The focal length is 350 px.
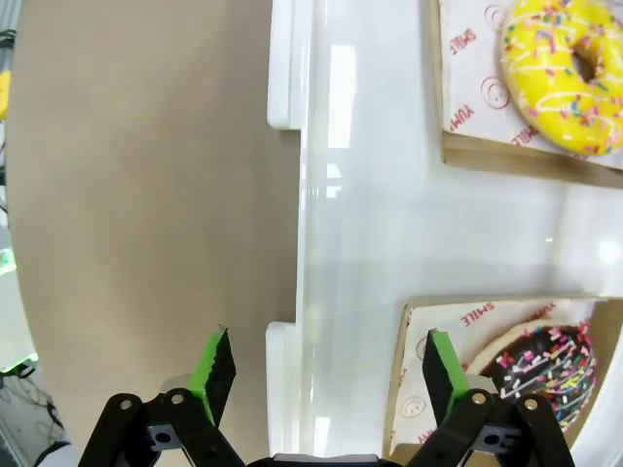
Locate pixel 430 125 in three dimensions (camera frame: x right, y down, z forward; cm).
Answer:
(6.0, -5.9, 16.8)

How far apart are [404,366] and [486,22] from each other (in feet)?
0.669

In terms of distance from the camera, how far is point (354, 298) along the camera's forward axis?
7.65 inches

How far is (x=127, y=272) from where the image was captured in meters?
0.216

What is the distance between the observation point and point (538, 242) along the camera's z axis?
174 mm

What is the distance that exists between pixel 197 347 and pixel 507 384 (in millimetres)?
193

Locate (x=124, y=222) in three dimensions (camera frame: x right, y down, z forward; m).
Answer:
(-0.122, -0.013, 0.208)

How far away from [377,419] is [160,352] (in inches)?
6.22

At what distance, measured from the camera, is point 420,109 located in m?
0.166

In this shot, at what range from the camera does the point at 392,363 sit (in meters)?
0.201

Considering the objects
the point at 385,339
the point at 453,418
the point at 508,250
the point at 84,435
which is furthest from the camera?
the point at 84,435

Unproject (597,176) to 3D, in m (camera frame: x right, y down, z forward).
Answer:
(0.156, -0.036, 0.146)

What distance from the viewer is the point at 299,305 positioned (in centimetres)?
18.0

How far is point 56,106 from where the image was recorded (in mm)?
194

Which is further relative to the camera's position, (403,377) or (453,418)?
(403,377)

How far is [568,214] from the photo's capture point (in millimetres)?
167

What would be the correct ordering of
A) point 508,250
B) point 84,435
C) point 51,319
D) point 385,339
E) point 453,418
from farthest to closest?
point 84,435
point 51,319
point 385,339
point 508,250
point 453,418

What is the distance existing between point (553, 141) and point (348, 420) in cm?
20.9

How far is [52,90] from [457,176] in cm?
27.8

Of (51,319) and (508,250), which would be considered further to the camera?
(51,319)

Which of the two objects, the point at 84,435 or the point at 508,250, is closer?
the point at 508,250

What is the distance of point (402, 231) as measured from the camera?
0.599 feet

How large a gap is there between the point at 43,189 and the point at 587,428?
47.4 cm
